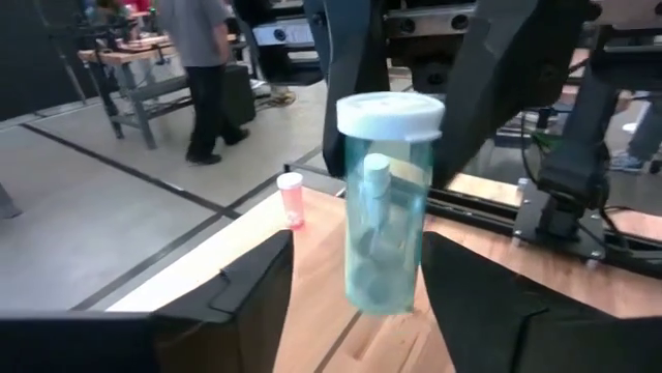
**What's the depth to the point at 88,63? Reply in plain English.**
The depth of the point at 88,63 is 291.2 centimeters.

**What's the depth to the point at 478,333? Reply in plain English.**
The depth of the point at 478,333 is 7.3 centimeters.

**What's the depth to the point at 242,138? Reply in plain English.**
The depth of the point at 242,138 is 311.8 centimeters.

**What's the depth to the point at 382,261? Reply in plain English.**
The depth of the point at 382,261 is 10.0 centimeters.

